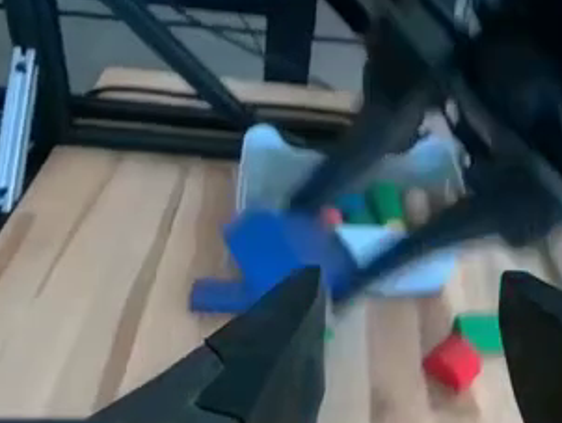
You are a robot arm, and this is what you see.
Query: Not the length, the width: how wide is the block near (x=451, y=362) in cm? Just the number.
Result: 3.7
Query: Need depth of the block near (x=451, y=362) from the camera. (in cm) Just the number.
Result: 45.7
